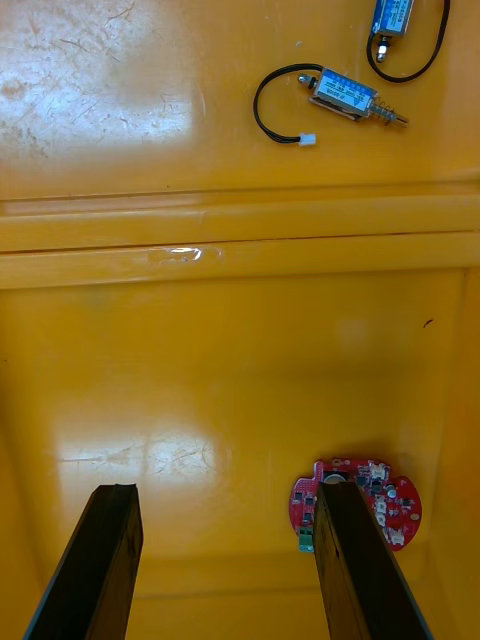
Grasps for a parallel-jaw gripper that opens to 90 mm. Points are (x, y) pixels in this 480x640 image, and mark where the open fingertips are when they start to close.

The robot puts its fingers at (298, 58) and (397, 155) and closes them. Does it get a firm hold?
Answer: No

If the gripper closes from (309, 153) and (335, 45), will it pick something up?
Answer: No

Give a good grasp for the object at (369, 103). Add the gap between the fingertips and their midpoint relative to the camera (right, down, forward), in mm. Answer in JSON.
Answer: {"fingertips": [[345, 140], [373, 70]], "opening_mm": 36, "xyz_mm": [67, -107, 204]}

